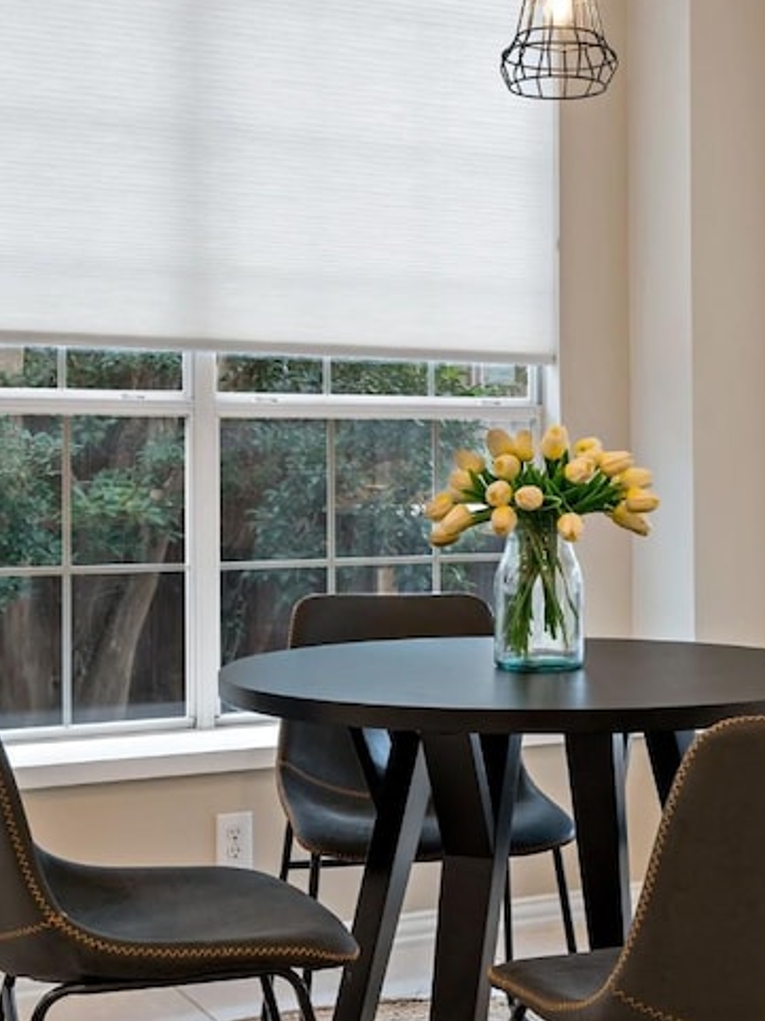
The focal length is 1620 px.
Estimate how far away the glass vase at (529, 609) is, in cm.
260.4
